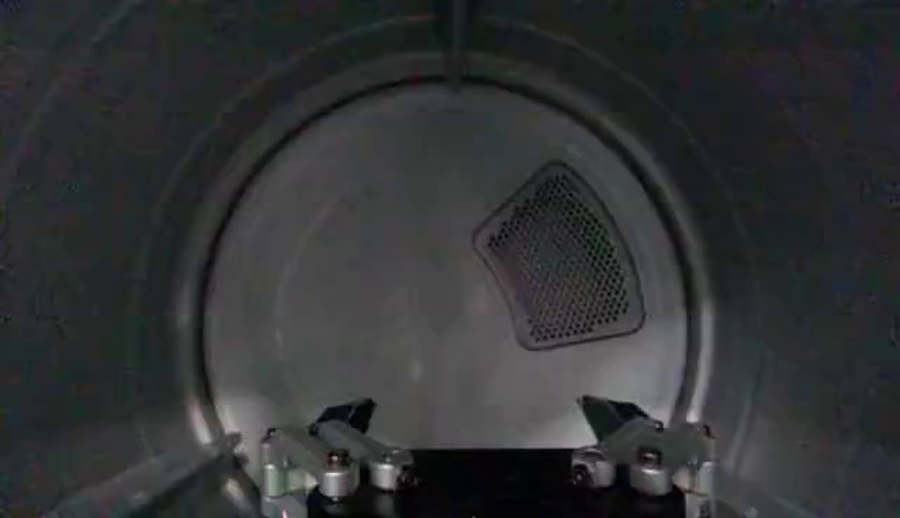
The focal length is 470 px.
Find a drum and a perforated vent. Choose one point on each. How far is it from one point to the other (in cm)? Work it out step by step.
Drum: pixel (366, 296), depth ~ 54.5 cm
Perforated vent: pixel (563, 256), depth ~ 53.3 cm
Gap in the image plane ~ 23.2 cm
Depth gap = 54.5 - 53.3 = 1.2 cm
Straight-line distance = sqrt(gap in the image plane**2 + depth gap**2) = sqrt(23.2**2 + 1.2**2) = 23.2 cm
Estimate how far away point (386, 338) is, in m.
0.54
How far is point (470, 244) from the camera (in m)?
0.54
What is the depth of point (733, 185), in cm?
44.7
